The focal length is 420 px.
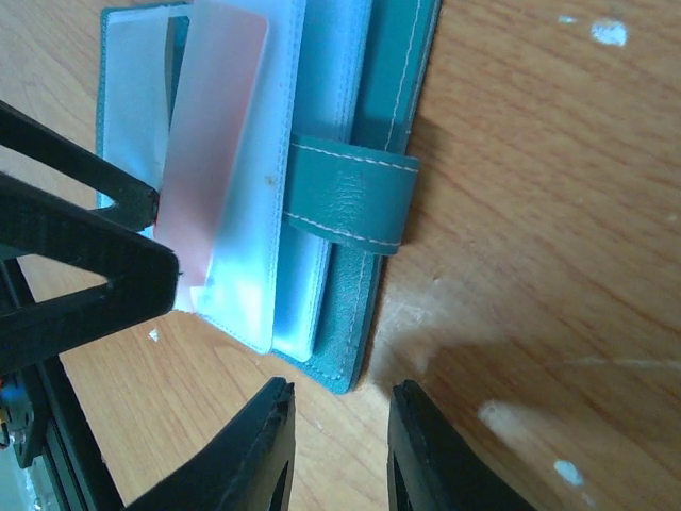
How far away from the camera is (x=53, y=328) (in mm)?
86

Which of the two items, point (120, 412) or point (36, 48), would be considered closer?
point (120, 412)

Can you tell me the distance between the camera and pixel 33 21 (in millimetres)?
264

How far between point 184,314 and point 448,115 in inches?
4.86

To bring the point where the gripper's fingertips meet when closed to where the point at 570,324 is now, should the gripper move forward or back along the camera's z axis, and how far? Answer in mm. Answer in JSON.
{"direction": "back", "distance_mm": 19}

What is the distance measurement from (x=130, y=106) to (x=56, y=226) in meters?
0.103

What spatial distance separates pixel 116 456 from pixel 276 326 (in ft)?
0.531

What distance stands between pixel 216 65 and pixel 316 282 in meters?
0.063

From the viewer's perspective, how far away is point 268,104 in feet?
0.319

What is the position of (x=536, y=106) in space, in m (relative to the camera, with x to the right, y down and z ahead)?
(0.038, -0.028, 0.079)

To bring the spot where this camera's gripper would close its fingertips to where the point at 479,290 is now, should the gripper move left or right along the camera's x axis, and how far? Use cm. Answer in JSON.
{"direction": "right", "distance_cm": 2.8}

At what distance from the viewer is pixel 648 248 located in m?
0.069

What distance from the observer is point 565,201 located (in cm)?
7.7

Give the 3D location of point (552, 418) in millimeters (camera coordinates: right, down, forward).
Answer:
(41, 32, 79)

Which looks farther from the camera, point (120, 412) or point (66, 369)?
point (66, 369)

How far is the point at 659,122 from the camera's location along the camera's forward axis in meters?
0.067

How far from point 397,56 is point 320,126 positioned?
0.023m

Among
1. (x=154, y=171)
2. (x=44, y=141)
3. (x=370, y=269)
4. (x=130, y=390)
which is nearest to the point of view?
(x=370, y=269)

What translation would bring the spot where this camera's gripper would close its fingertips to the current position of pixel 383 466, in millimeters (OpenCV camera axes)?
(10, 22, 10)

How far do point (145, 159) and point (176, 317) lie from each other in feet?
0.207

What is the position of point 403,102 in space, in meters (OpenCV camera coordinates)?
(0.014, -0.034, 0.093)

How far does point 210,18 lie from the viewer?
10.9 centimetres

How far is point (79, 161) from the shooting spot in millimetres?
141

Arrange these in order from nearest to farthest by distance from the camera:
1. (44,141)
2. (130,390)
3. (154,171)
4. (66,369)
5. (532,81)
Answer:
1. (532,81)
2. (44,141)
3. (154,171)
4. (130,390)
5. (66,369)

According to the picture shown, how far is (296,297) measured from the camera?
0.107m

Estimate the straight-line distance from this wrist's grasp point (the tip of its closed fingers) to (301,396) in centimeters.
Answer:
3.2

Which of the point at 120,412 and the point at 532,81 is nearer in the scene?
the point at 532,81
